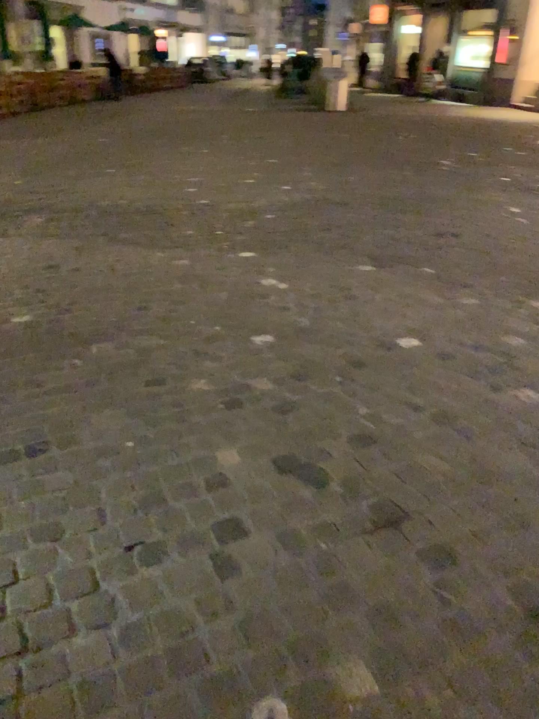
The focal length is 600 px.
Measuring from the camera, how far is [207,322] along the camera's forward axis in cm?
305

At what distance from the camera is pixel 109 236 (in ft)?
14.6

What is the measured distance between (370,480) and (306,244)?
2.59 m

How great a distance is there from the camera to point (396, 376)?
2551 millimetres

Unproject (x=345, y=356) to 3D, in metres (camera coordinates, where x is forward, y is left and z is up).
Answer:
(2.71, -0.35, -0.02)

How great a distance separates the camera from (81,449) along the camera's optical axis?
2.07 metres

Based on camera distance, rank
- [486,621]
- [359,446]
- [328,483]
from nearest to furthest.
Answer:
[486,621] < [328,483] < [359,446]

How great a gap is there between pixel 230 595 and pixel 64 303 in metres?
2.24

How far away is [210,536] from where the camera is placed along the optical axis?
1698mm

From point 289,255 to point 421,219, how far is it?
140cm

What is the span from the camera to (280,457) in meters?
2.04

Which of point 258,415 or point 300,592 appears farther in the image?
point 258,415

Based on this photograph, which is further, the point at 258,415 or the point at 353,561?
the point at 258,415

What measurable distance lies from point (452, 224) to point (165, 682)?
4116 millimetres

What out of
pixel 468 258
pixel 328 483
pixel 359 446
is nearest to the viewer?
pixel 328 483

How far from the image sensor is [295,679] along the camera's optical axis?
1.31 metres

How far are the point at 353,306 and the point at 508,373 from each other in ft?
3.08

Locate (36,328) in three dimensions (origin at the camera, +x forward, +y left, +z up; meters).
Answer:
(3.00, 1.17, 0.12)

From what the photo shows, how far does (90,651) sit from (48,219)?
414 centimetres

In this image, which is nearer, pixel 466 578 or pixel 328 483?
pixel 466 578

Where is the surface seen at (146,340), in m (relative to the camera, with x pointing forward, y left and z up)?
(2.87, 0.59, 0.06)

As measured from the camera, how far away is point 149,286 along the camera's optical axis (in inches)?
139

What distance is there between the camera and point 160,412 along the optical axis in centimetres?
229
